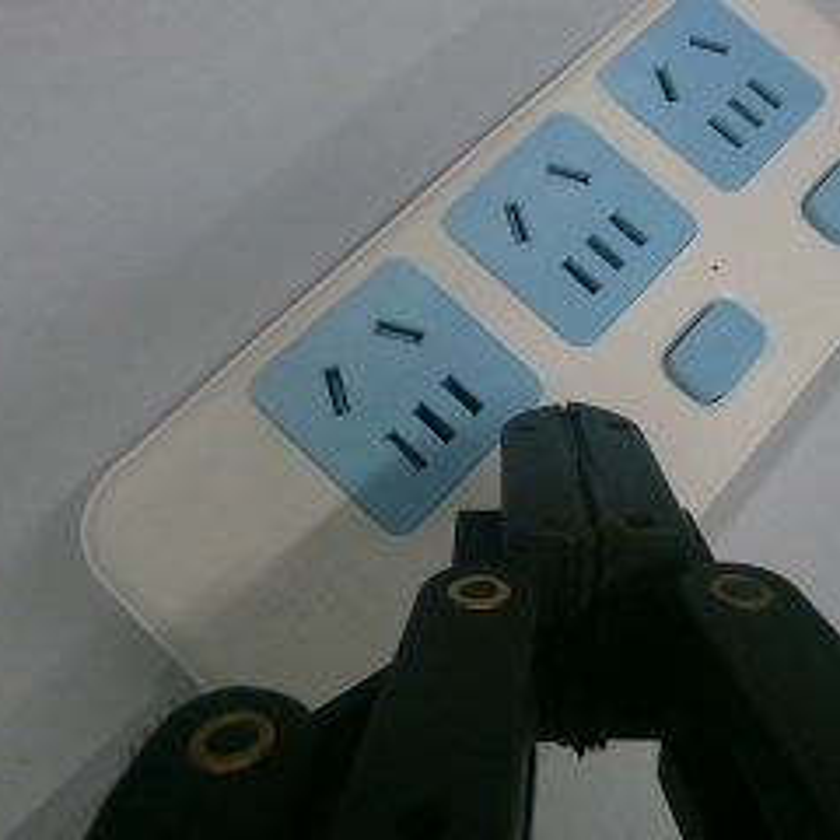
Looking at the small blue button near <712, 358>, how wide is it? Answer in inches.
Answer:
0.4in
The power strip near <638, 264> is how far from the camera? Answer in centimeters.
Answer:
13.2cm
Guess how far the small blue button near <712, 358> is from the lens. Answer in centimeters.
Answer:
12.8cm
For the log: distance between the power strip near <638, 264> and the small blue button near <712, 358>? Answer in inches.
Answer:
0.8in
